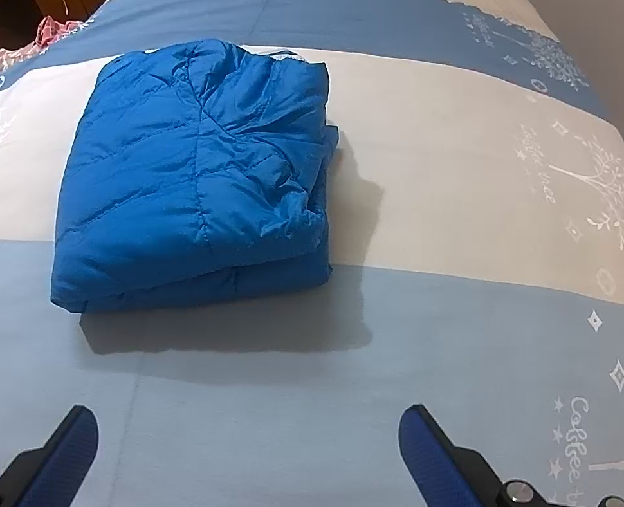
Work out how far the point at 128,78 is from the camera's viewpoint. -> Estimated at 38.1 centimeters.
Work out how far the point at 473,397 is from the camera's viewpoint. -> Estimated at 30.3 centimeters.
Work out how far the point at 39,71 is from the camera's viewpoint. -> Estimated at 54.1 centimeters.
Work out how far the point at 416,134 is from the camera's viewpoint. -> Estimated at 44.7 centimeters.
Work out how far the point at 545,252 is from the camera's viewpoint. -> Estimated at 37.9 centimeters.
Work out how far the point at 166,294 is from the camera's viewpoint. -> Estimated at 32.5 centimeters.
